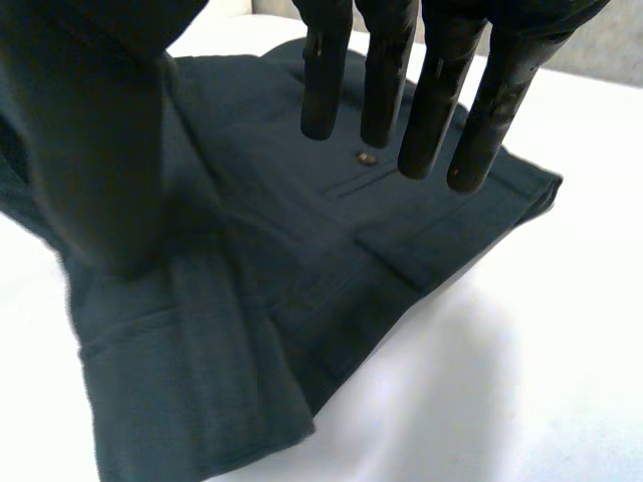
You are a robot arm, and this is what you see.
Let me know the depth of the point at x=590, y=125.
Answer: About 18.1 in.
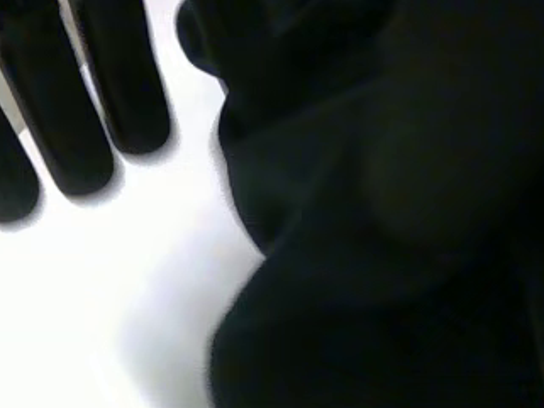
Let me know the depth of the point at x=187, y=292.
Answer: About 9.8 in.
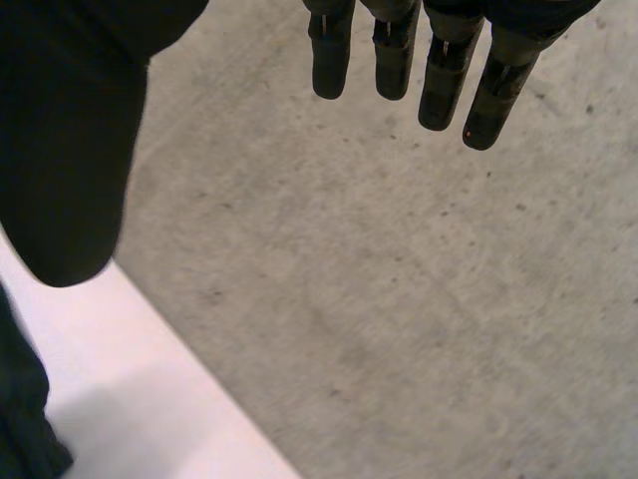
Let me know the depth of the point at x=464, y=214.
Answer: About 19.8 in.
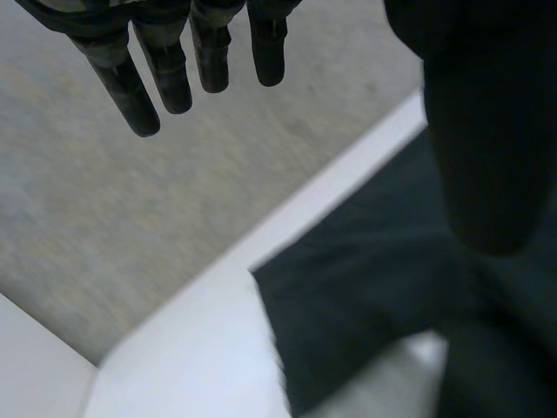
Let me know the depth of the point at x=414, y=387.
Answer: About 9.3 in.
